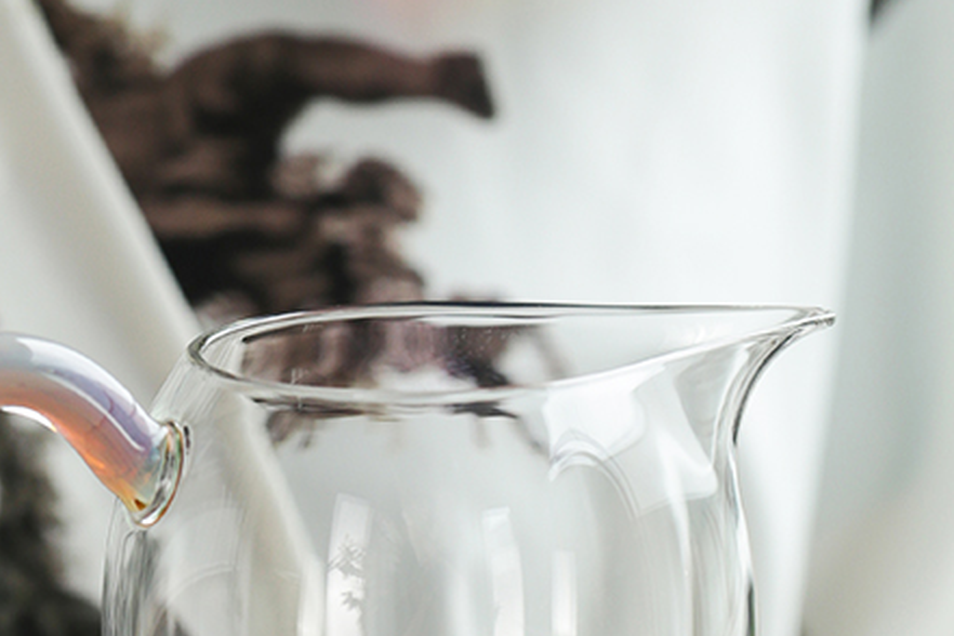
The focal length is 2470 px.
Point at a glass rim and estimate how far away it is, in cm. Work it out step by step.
Pixel: (483, 319)
Endpoints: (197, 364), (833, 319)
Size in pixels = √((833 − 197)² + (364 − 319)²) = 638 px
True size ≈ 7.9 cm
Depth = focal length × true size ÷ size in pixels = 2470 × 7.9 ÷ 638 = 30.6 cm
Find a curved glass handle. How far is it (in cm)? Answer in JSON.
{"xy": [124, 470], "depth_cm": 30.4}
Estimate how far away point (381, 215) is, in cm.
44.3
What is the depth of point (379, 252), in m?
0.440
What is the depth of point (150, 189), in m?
0.432
